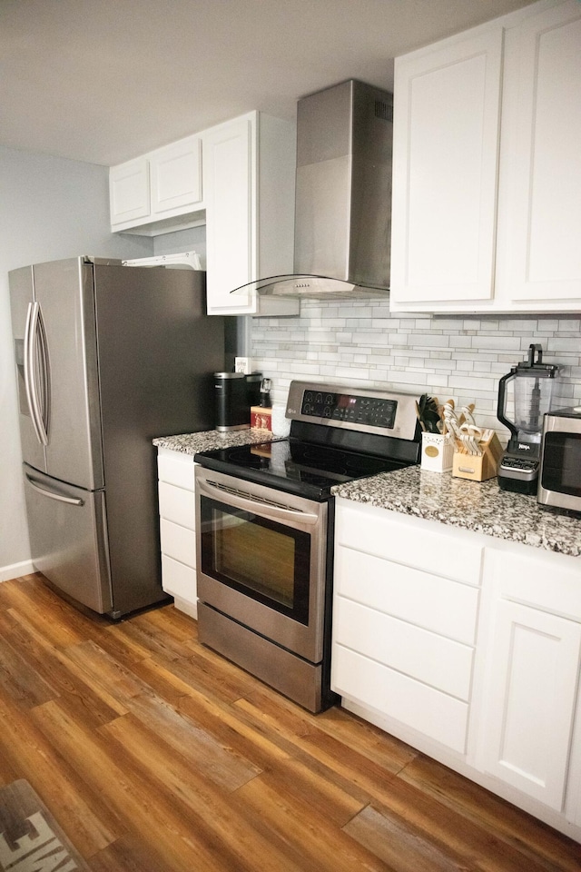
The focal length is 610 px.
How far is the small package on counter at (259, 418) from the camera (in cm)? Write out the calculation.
Opposite edges: (261, 406), (261, 431)
Actual size ≈ 13.1 cm
Size in pixels = 431 - 406 = 25 px
Depth = focal length × actual size / size in pixels = 610 × 13.1 / 25 = 319.6 cm
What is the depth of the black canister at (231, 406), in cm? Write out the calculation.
Opposite edges: (231, 372), (232, 431)
Actual size ≈ 30.6 cm
Size in pixels = √((232 - 231)² + (431 - 372)²) = 59 px
Depth = focal length × actual size / size in pixels = 610 × 30.6 / 59 = 316.4 cm
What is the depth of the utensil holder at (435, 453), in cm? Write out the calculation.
Opposite edges: (437, 433), (437, 473)
Actual size ≈ 14.8 cm
Size in pixels = 473 - 433 = 40 px
Depth = focal length × actual size / size in pixels = 610 × 14.8 / 40 = 225.7 cm
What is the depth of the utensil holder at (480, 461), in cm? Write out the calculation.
Opposite edges: (482, 429), (482, 482)
Actual size ≈ 18.7 cm
Size in pixels = 482 - 429 = 53 px
Depth = focal length × actual size / size in pixels = 610 × 18.7 / 53 = 215.2 cm
